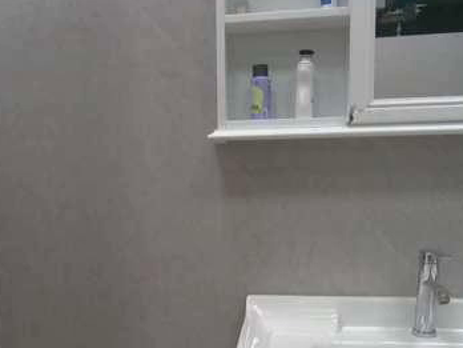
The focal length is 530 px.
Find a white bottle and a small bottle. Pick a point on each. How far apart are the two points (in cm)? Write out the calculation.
White bottle: pixel (305, 67), depth ≈ 106.0 cm
Small bottle: pixel (260, 84), depth ≈ 107.3 cm
Difference in the image plane ≈ 9.5 cm
Depth difference = 107.3 - 106.0 = 1.3 cm
Total distance = √(difference in the image plane² + depth difference²) = √(9.5² + 1.3²) = 9.6 cm
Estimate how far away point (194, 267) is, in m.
1.214
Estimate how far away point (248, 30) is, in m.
1.085
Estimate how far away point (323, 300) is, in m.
1.160
